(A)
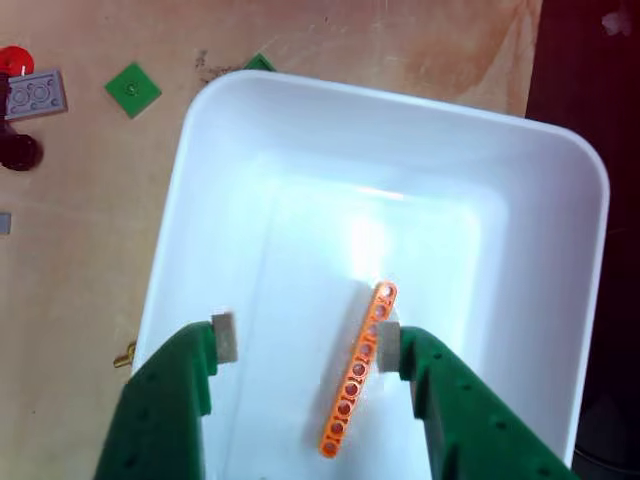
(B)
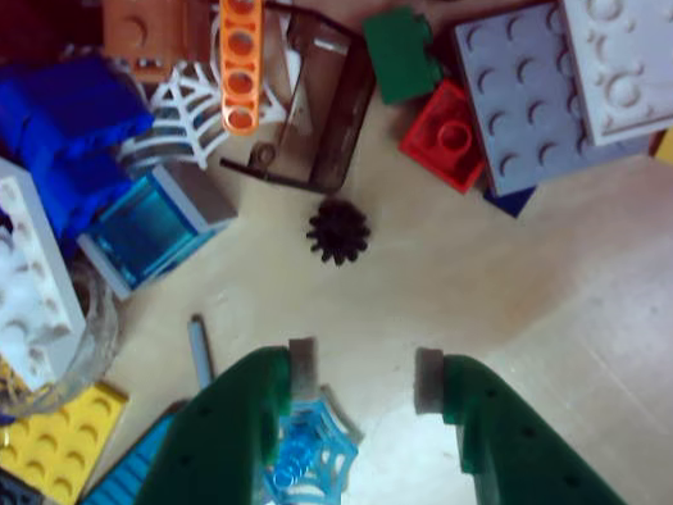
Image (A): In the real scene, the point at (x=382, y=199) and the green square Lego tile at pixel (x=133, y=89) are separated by 0.201 metres, point to point.
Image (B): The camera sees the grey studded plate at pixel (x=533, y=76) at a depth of 0.135 metres.
